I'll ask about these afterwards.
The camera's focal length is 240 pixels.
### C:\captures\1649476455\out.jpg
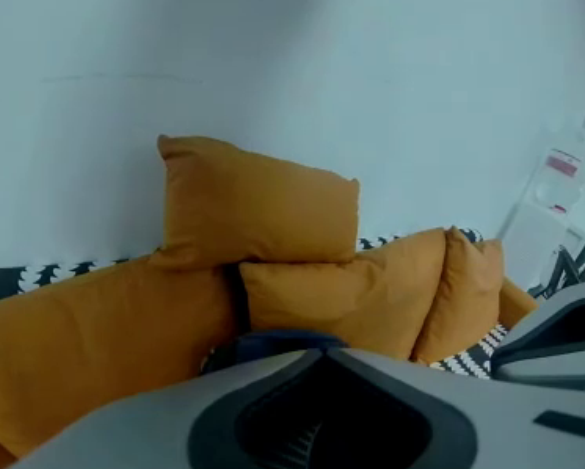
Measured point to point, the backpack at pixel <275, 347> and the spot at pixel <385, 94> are 49.3 cm apart.
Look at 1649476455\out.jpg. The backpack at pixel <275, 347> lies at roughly 29.1 cm from the camera.
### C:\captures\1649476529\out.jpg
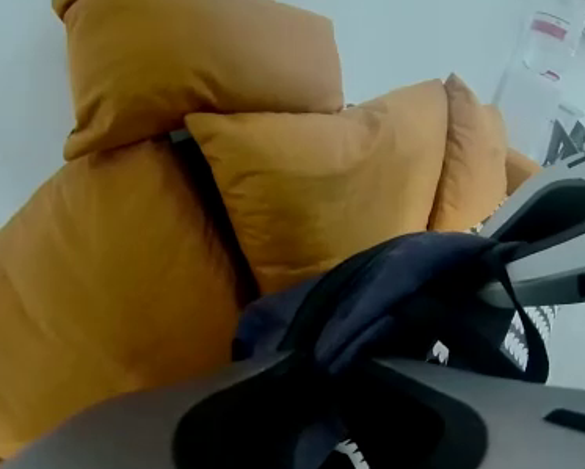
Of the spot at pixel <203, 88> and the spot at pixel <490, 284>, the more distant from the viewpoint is the spot at pixel <203, 88>.
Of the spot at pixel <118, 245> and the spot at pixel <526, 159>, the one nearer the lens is the spot at pixel <118, 245>.
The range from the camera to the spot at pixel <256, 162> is 22.2 cm.
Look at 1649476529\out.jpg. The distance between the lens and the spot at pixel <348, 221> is 29.8 cm.
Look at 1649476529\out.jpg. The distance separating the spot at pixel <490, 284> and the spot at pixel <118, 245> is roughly 30.0 cm.
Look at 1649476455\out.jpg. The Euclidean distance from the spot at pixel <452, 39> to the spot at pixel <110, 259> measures 85.8 cm.
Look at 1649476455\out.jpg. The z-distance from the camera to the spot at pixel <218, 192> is 28.0 cm.
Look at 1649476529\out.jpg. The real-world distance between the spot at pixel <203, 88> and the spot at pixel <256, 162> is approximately 8.4 cm.
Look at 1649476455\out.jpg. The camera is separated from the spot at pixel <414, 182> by 57.0 cm.
